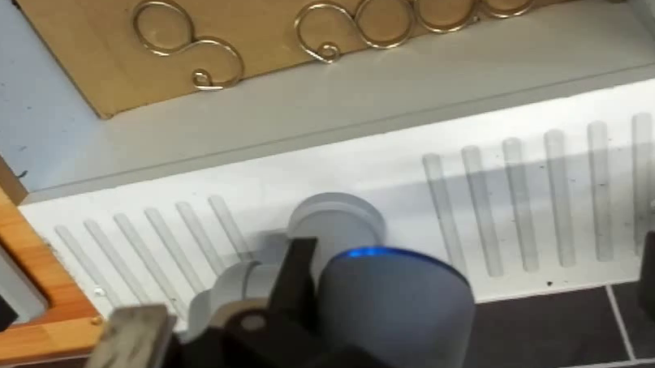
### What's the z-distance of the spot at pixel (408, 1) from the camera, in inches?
Depth: 12.7 in.

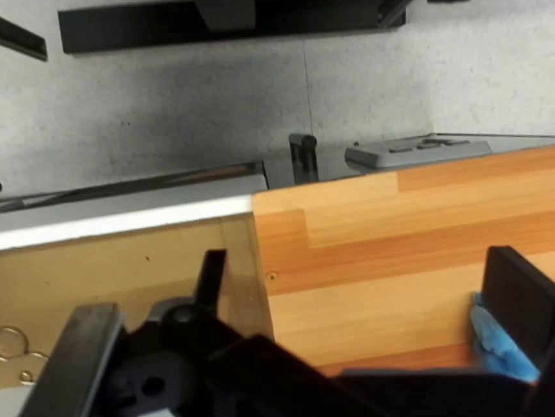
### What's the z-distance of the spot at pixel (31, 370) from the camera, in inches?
Depth: 18.0 in.

